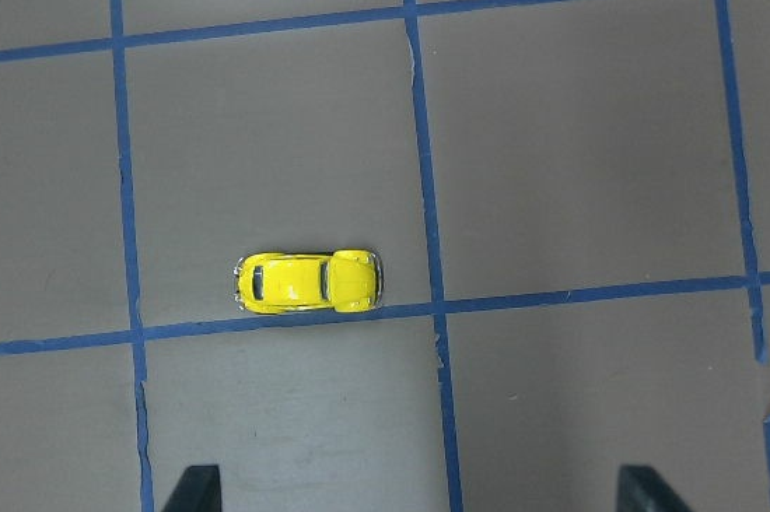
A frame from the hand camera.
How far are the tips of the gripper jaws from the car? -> 32.4 centimetres.
